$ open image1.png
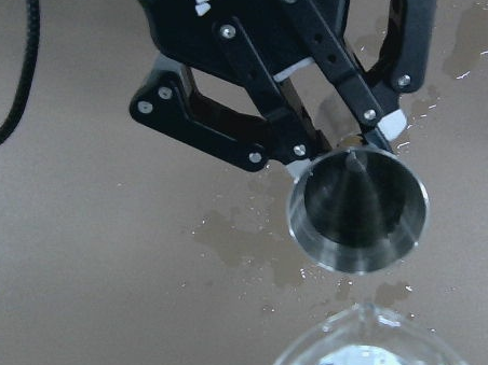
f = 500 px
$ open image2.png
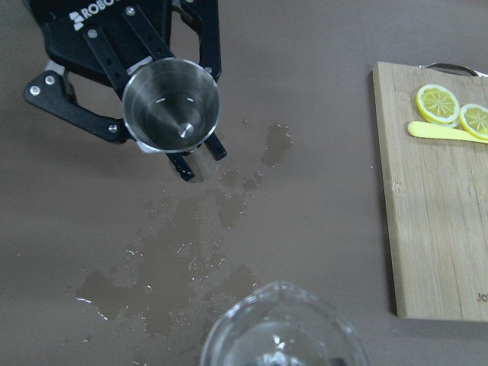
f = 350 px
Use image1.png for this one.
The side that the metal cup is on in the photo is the right.
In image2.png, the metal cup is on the left.
